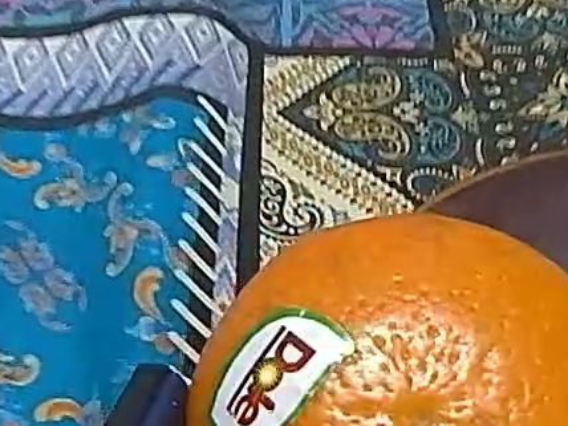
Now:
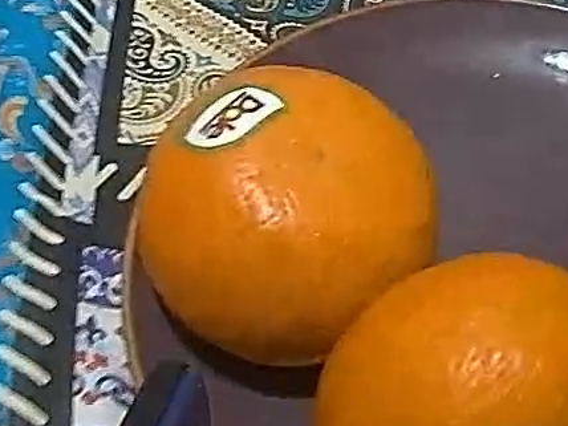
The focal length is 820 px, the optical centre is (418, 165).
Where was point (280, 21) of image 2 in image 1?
[414, 169]
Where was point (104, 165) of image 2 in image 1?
hidden
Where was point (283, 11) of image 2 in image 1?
[416, 156]
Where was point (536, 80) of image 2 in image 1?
out of view
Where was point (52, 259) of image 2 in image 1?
out of view
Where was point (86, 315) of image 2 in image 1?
out of view
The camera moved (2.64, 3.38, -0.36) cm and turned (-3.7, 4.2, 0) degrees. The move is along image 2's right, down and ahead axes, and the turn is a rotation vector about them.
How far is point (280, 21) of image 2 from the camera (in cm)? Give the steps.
Same point in image 1: (414, 169)
Lens distortion: small
With the camera's turn undone = (414, 169) rotated by (3.7, -4.2, 0) degrees = (354, 116)
Parallax in y = 116 - 21 = 95 px
Pixels from centre = 116 - 165 = -49 px
Depth = (focal length * move down - pixels from centre * move ahead) / parallax = (820 * 3.38 - (-49) * (-0.36)) / 95 = (2771.6 - 17.64) / 95 = 2753.96 / 95 = 29.0 cm
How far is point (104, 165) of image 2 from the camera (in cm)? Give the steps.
Same point in image 1: hidden, so can't triangulate
Depth ≈ 22.2 cm
